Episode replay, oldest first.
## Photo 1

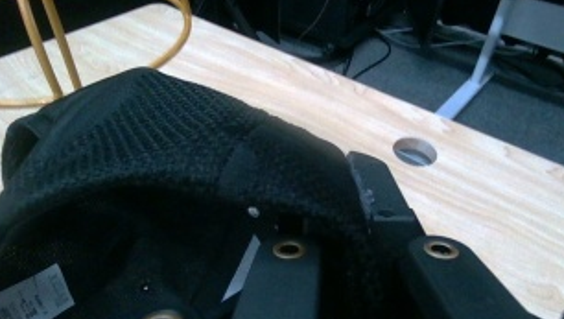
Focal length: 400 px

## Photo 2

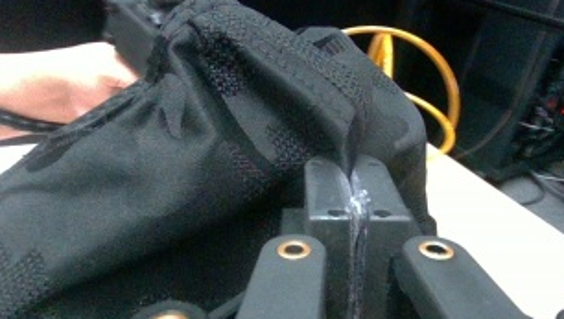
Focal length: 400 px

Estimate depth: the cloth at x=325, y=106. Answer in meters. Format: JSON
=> {"value_m": 0.1}
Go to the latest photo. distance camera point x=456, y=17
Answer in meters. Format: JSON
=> {"value_m": 1.6}
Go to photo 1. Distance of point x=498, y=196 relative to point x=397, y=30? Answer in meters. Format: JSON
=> {"value_m": 1.9}
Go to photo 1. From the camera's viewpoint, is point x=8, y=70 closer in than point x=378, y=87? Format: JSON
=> {"value": true}
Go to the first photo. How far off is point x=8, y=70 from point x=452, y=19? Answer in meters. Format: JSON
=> {"value_m": 2.0}
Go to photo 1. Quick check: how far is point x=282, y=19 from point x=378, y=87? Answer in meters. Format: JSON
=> {"value_m": 0.5}
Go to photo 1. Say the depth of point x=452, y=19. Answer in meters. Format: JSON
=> {"value_m": 2.0}
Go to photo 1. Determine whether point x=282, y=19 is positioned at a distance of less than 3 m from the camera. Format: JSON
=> {"value": true}
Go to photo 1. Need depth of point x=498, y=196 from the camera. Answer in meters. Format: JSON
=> {"value_m": 0.4}
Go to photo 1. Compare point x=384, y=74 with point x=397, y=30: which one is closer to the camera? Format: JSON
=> {"value": "point x=384, y=74"}
